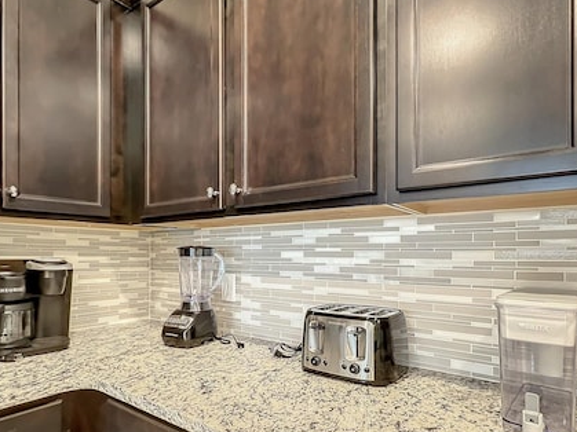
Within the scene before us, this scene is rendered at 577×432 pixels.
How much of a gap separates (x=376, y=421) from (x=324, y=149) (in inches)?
26.1

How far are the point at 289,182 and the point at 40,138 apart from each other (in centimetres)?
88

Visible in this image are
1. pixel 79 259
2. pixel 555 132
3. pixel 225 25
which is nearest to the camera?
pixel 555 132

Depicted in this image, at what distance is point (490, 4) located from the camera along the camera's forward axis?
0.84m

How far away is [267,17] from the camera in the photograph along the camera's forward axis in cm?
117

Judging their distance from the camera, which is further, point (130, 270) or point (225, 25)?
point (130, 270)

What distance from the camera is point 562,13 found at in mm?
764

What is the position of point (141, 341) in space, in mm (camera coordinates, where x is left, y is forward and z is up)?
(590, 1451, -507)

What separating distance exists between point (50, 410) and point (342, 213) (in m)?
0.98

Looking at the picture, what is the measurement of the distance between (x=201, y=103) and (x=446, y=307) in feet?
3.30

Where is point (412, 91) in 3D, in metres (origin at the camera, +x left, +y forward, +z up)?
(-0.28, 0.91, 0.28)

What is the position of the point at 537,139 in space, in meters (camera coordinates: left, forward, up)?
(-0.47, 0.77, 0.14)

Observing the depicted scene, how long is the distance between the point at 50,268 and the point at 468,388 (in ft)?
4.45

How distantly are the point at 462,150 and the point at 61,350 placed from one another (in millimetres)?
1427

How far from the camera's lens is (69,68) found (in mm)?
1371

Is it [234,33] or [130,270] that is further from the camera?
[130,270]

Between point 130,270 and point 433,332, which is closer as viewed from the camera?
point 433,332

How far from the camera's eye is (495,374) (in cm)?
102

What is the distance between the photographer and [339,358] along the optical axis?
40.8 inches

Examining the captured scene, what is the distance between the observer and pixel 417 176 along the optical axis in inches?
35.1

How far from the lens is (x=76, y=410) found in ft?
3.37

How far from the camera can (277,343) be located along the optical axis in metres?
1.42

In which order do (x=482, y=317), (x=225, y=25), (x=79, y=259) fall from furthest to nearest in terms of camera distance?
(x=79, y=259), (x=225, y=25), (x=482, y=317)
